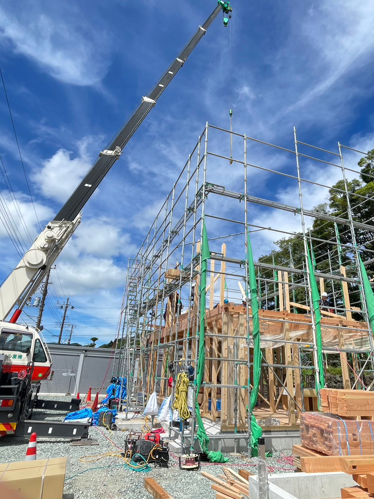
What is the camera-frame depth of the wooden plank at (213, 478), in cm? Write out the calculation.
Edges: (201, 472), (224, 483)
Actual size across the view ≈ 38.9 cm
Apparent size = √((224 - 201)² + (483 - 472)²) = 25 px
Focal length ≈ 320 px
Distance from the camera = focal length × actual size / apparent size = 320 × 38.9 / 25 = 497.9 cm
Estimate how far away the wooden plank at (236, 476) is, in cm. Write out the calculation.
Edges: (223, 468), (248, 482)
Actual size across the view ≈ 43.0 cm
Apparent size = √((248 - 223)² + (482 - 468)²) = 29 px
Distance from the camera = focal length × actual size / apparent size = 320 × 43.0 / 29 = 474.5 cm
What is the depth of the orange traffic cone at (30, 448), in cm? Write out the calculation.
Edges: (32, 433), (30, 460)
Actual size across the view ≈ 39.0 cm
Apparent size = √((32 - 30)² + (460 - 433)²) = 27 px
Distance from the camera = focal length × actual size / apparent size = 320 × 39.0 / 27 = 462.2 cm
